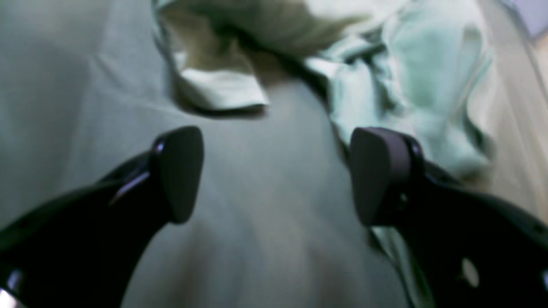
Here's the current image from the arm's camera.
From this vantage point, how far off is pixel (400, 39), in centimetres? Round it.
Close to 21cm.
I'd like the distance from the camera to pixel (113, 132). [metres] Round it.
About 0.16m.
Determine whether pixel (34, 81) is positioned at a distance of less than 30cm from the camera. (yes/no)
Yes
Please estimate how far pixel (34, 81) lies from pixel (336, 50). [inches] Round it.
Looks like 9in.
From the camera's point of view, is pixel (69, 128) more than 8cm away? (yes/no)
Yes
